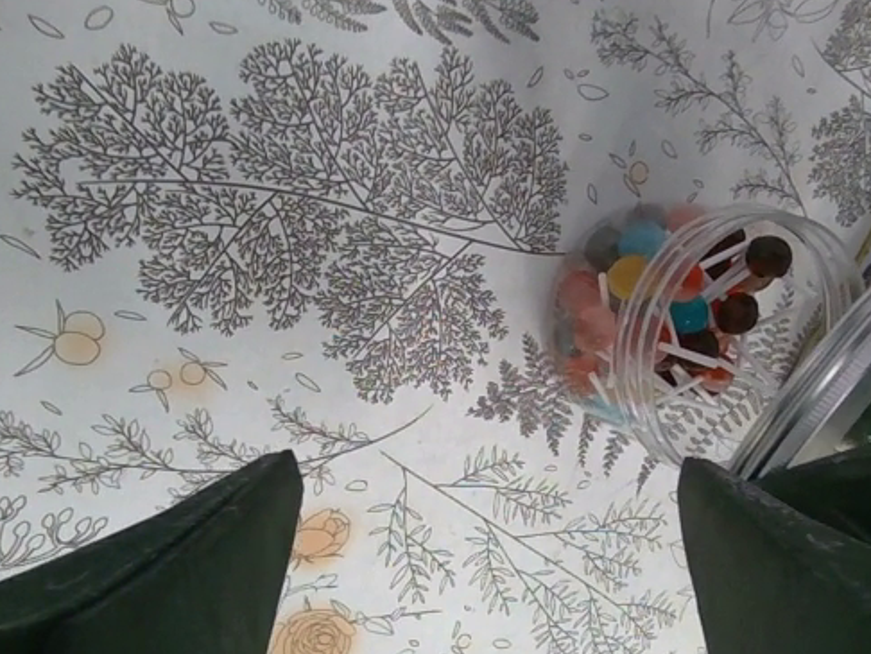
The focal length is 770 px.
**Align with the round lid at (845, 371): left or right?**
Right.

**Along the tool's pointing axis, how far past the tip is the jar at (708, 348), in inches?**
3.6 in.

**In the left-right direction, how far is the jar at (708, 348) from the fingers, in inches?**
Right 2.9 in.

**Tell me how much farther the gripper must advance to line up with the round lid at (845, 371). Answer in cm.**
4.1 cm.

